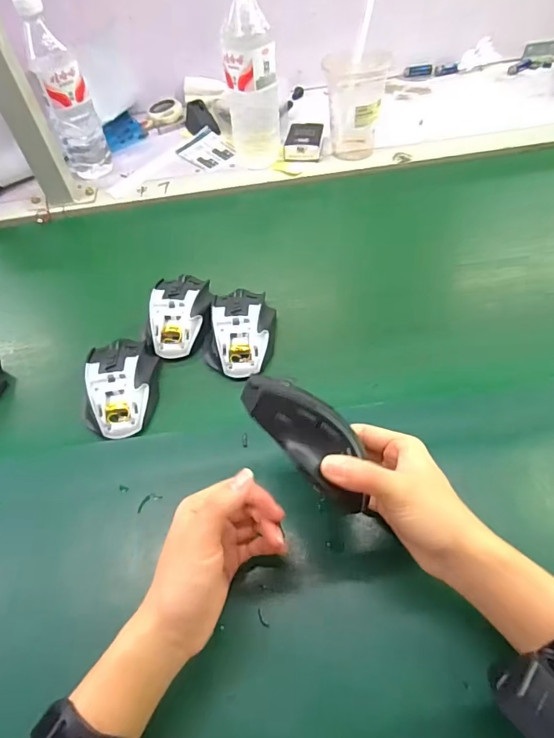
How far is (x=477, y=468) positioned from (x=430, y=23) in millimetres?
755

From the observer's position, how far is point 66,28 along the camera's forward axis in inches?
27.13

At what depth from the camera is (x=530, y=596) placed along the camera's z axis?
272mm

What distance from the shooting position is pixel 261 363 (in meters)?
0.470

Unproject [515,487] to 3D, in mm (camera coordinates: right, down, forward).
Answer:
(210, 105, 403)

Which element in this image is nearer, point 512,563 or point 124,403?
point 512,563

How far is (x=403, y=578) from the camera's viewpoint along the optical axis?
0.338 metres

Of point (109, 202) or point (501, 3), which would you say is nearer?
point (109, 202)

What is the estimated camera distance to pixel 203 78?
796mm

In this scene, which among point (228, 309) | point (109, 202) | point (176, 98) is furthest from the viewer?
point (176, 98)

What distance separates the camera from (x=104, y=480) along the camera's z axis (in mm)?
407

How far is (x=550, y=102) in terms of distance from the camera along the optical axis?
768 millimetres

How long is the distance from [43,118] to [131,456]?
47.6cm

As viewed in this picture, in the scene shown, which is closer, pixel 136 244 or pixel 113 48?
pixel 113 48

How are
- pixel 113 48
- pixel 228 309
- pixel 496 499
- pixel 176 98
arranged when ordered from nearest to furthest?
pixel 496 499 → pixel 228 309 → pixel 113 48 → pixel 176 98

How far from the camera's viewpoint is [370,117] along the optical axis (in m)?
0.634

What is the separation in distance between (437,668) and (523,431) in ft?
0.753

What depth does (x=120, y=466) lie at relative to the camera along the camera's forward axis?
0.416 meters

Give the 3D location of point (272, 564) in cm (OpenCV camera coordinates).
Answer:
(-0.4, 15.5, 35.6)

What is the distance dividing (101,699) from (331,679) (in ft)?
0.505

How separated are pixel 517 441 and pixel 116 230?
0.741m

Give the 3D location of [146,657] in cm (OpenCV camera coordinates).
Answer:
(-7.6, 16.9, 25.8)

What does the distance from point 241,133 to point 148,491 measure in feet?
1.716
